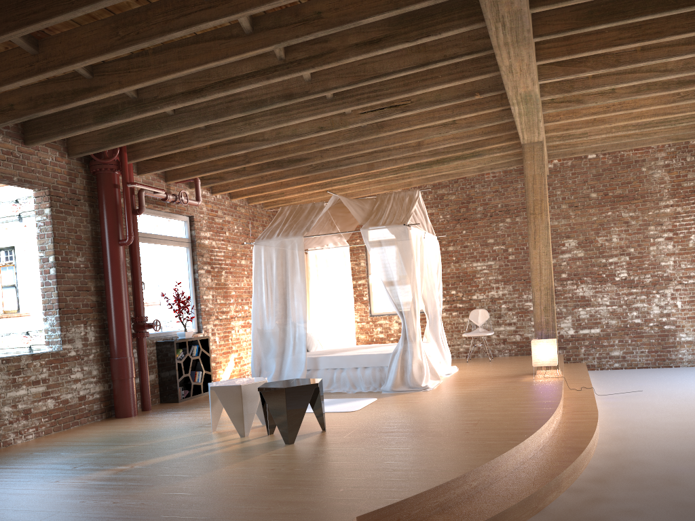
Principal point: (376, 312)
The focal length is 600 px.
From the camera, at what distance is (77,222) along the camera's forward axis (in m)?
6.97

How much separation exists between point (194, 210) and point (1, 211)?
15218 mm

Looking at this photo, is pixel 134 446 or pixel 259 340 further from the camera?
pixel 259 340

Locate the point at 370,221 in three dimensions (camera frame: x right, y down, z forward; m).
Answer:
(-0.09, -1.20, 7.92)

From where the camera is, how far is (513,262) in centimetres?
1066

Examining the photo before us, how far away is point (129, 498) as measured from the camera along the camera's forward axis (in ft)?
12.8

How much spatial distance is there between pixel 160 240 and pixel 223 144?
71.5 inches

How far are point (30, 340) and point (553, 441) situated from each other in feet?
66.1

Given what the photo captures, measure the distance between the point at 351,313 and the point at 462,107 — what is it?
152 inches

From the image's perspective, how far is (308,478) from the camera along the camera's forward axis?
4.04 metres

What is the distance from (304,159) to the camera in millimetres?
8562

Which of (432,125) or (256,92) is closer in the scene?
(256,92)

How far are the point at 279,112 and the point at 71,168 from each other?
251 centimetres

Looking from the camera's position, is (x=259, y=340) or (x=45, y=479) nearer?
(x=45, y=479)

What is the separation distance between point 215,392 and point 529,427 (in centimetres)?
285

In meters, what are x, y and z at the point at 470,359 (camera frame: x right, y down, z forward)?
(1.68, 0.84, 10.72)

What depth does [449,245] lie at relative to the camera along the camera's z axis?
10995 millimetres

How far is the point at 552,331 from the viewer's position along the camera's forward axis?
7.98 metres

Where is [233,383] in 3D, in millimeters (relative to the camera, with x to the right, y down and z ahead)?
(-1362, 676, 5667)

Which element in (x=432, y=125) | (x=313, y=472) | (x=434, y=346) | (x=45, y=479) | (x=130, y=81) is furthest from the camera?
(x=434, y=346)

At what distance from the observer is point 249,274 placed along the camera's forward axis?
10714mm

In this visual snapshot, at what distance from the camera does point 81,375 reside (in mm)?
6881

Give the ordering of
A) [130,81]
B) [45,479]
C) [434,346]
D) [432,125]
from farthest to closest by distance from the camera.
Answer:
[434,346] → [432,125] → [130,81] → [45,479]
